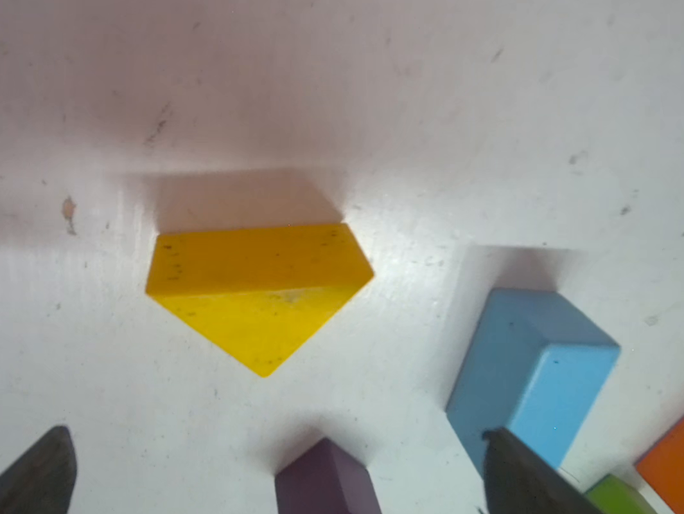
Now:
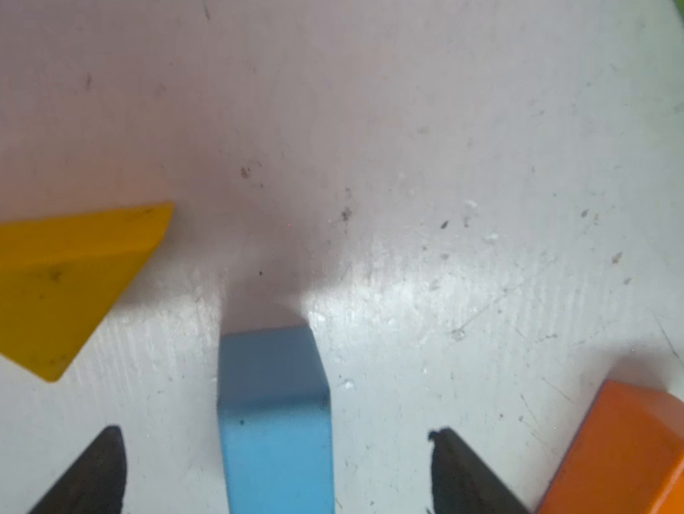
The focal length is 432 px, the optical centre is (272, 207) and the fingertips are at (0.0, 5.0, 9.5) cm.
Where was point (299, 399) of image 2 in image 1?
[595, 342]
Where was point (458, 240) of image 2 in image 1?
out of view
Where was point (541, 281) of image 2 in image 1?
out of view
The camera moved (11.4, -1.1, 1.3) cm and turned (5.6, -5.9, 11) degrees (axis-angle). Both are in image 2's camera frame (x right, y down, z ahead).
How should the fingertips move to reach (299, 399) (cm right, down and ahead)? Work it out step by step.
Same point in image 1: (595, 342)
Lens distortion: small
With the camera's turn undone = (595, 342) rotated by (-5.6, 5.9, -11) degrees = (710, 327)
Parallax in x = 710 - 299 = 411 px
Pixels from centre = 710 - 272 = 438 px
Depth = (focal length * move right - pixels from centre * move ahead) / parallax = (432 * 11.4 - 438 * 1.3) / 411 = (4924.8 - 569.4) / 411 = 4355.4 / 411 = 10.6 cm
Right of the camera: about 0.7 cm
Down from the camera: about 4.4 cm
From the fingertips = (right, down, depth) - fingertips = (0.7, 4.4, 10.6) - (0.0, 5.0, 9.5) = (0.7, -0.6, 1.1) cm
Between the fingers? maybe
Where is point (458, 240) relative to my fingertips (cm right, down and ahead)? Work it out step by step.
Same point in image 1: out of view, so can't triangulate
Depth by eye: about 12.8 cm
Right of the camera = (x - centre x) * depth / focal length = (458 - 272) * 12.8 / 432 = 5.5 cm
Down from the camera = (y - centre y) * depth / focal length = (240 - 207) * 12.8 / 432 = 1.0 cm
From the fingertips = (right, down, depth) - fingertips = (5.5, 1.0, 12.8) - (0.0, 5.0, 9.5) = (5.5, -4.0, 3.3) cm
Between the fingers? no
